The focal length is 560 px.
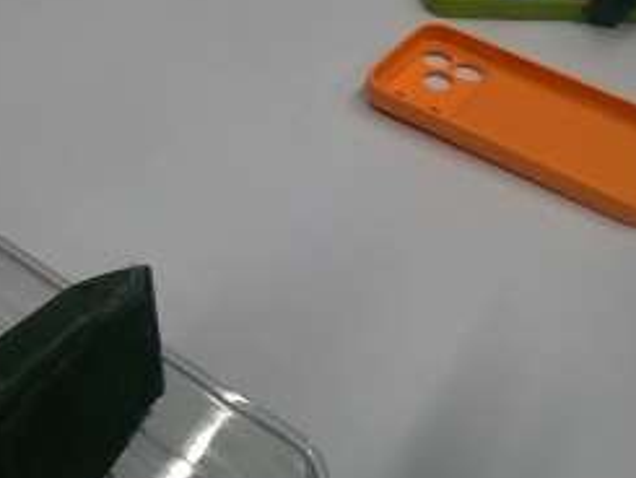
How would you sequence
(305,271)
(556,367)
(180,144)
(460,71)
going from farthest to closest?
(460,71)
(180,144)
(305,271)
(556,367)

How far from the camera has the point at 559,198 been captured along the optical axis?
0.793 ft

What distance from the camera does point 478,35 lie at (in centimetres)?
32.9

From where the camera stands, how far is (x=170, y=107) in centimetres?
28.1

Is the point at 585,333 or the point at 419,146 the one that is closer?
the point at 585,333

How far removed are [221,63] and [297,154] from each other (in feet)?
0.27

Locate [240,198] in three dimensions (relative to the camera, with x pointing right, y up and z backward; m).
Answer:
(-0.032, 0.017, -0.241)

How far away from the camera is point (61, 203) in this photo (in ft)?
0.79

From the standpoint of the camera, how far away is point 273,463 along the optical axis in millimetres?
170

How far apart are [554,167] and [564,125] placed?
4.5 centimetres

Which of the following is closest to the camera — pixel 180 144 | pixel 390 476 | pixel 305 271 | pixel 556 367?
pixel 390 476

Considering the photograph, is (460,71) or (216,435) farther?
(460,71)

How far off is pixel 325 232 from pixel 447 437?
0.307 ft

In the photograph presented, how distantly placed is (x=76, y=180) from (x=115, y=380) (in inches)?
7.57

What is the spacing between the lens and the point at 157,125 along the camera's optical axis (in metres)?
0.27

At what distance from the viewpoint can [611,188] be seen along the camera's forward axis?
0.801 feet

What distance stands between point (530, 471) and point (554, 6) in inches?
11.22

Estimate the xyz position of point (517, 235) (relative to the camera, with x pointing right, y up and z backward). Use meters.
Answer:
(0.084, 0.002, -0.228)

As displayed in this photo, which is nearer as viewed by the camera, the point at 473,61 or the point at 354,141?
the point at 354,141

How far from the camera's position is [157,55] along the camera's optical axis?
309mm

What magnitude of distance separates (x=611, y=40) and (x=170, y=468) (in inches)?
13.25

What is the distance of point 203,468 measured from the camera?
170 millimetres

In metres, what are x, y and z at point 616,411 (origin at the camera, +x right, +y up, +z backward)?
(0.101, -0.058, -0.178)
